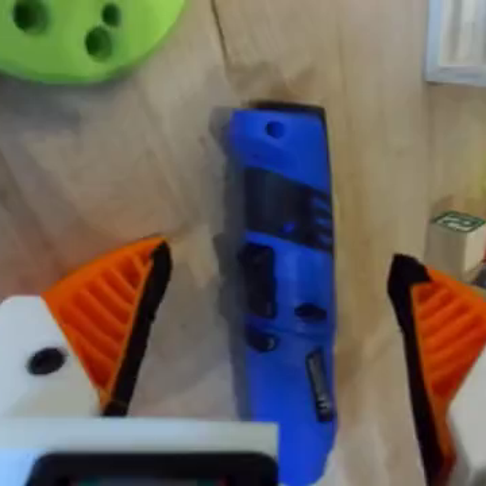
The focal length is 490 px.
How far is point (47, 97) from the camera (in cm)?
15.6
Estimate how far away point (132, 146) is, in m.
0.18
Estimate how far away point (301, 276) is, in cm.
20.9
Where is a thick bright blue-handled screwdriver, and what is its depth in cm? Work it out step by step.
Pixel: (282, 276)
Edge pixels: (239, 297), (334, 292)
Size in the image = √((334 - 239)² + (297 - 292)²) = 95 px
True size ≈ 4.2 cm
Distance = focal length · true size / size in the image = 490 · 4.2 / 95 = 21.7 cm
